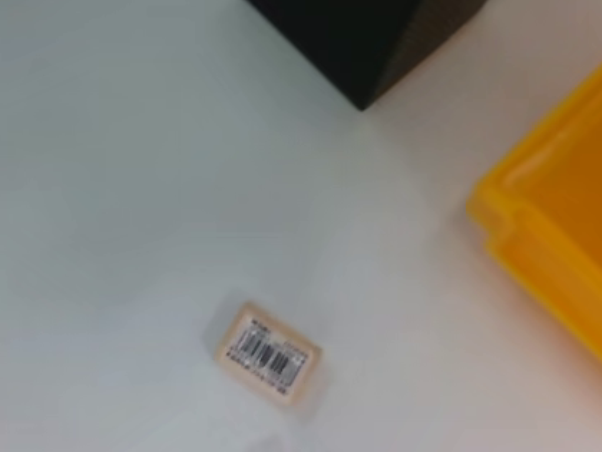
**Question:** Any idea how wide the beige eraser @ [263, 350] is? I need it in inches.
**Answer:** 1.2 inches

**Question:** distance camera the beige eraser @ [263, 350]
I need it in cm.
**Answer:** 29.7 centimeters

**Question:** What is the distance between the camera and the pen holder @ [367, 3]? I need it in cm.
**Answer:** 27.6 centimeters

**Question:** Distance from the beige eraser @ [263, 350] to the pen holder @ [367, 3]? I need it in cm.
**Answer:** 12.2 centimeters

